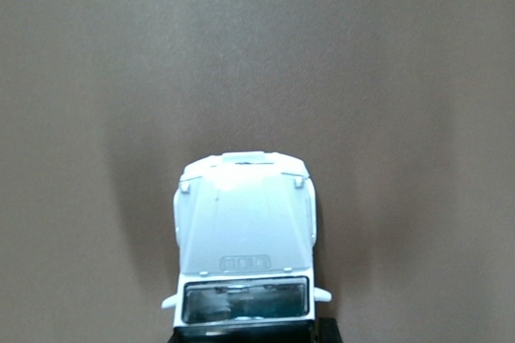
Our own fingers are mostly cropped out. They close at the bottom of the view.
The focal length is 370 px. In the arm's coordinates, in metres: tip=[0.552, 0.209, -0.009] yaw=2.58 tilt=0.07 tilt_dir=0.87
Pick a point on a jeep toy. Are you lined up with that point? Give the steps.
Jeep toy: pixel (244, 228)
Spot straight below the gripper: (260, 338)
Error right in the image ≈ -0.001 m
Error up in the image ≈ 0.058 m
Image right, in the arm's axes = (cos(yaw), sin(yaw)) = (cos(2.58), sin(2.58)) = (-0.846, 0.533)
Image up, in the arm's axes = (-sin(yaw), cos(yaw)) = (-0.533, -0.846)
Move = error right × image right + error up × image up = -0.001 × (-0.846, 0.533) + 0.058 × (-0.533, -0.846) = (-0.030, -0.050) m
New position = tip + move = (0.552, 0.209) + (-0.030, -0.050) = (0.522, 0.159) m
Distance to move = √((-0.030)² + (-0.050)²) = 0.058 m
Lined up (within 0.02 m)? 0.058 ≥ 0.02, so no
